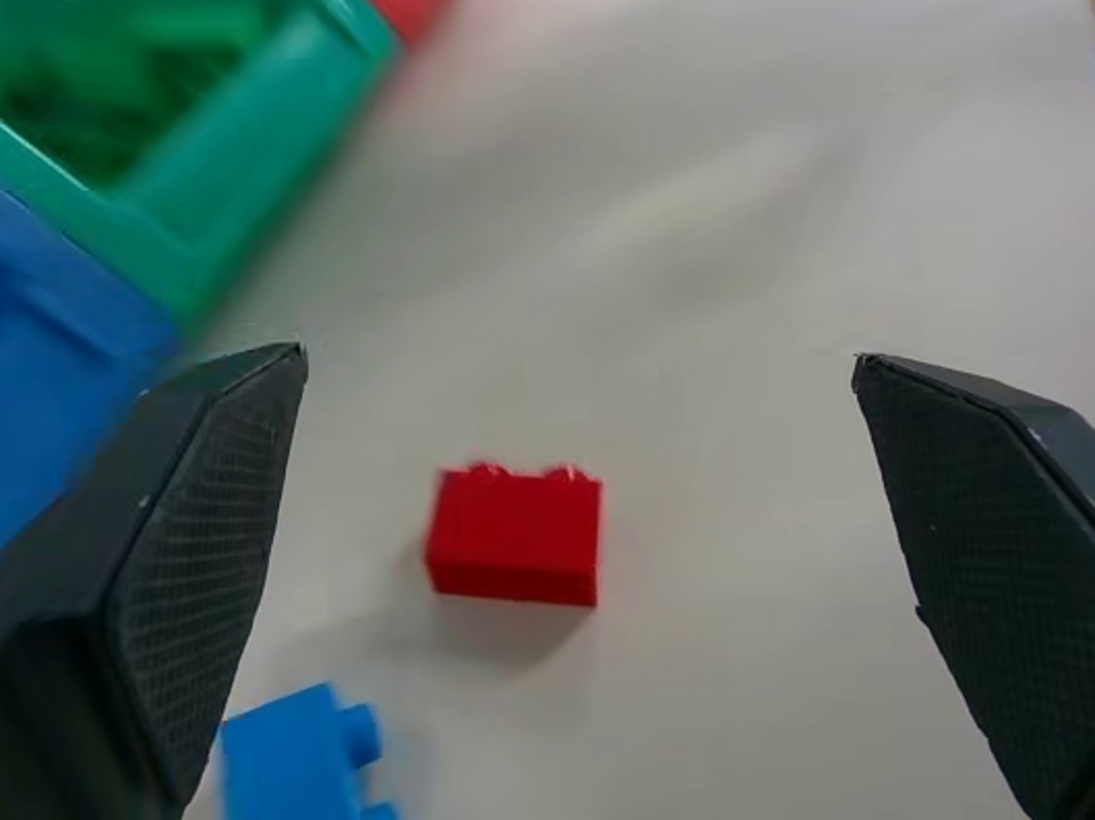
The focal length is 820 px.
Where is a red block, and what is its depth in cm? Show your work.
Pixel: (514, 535)
Endpoints: (430, 530), (597, 538)
Size in pixels = sqrt((597 - 430)^2 + (538 - 530)^2) = 167 px
Real size: about 3.1 cm
Distance = focal length * real size / size in pixels = 820 * 3.1 / 167 = 15.2 cm
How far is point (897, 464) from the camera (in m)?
0.092
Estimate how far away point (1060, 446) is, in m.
0.070
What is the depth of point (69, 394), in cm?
15.8
